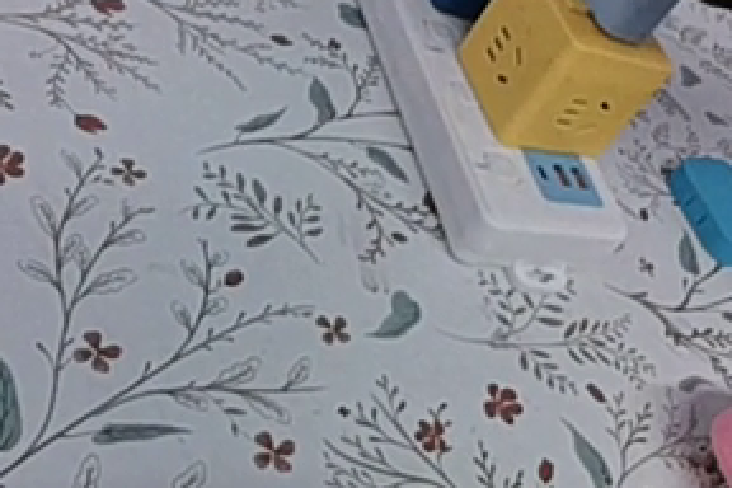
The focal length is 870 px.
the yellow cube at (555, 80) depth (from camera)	325mm
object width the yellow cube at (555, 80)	77mm
